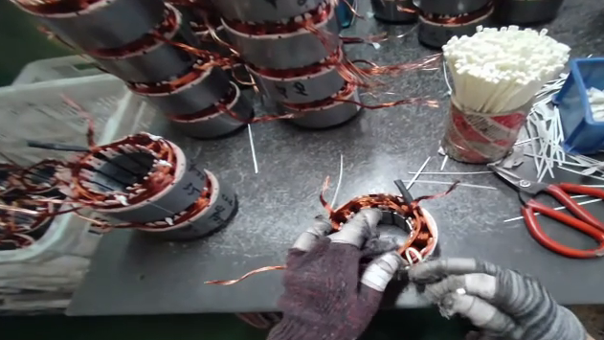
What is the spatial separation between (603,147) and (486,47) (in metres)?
0.223

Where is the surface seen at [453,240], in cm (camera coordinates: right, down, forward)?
(16.8, 9.9, 30.4)

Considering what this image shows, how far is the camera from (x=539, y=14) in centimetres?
54.4

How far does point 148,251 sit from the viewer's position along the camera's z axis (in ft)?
1.379

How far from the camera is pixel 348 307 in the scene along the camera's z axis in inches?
7.74

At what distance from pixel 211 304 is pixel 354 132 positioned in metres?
0.353

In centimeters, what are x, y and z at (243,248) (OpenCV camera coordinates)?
(-7.2, 12.6, 38.1)

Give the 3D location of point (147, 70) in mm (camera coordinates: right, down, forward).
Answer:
(-168, -141, 456)

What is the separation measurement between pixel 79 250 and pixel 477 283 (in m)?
0.499

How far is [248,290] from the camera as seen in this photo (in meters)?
0.340

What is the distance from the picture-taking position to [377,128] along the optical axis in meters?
0.463

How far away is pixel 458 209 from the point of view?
0.331m

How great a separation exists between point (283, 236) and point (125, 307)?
21.2cm

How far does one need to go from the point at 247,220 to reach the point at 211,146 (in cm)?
18.9

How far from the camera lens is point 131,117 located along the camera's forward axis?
607 millimetres

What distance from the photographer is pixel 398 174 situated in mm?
394

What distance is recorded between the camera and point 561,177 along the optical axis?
321 millimetres

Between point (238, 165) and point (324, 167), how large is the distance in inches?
5.07
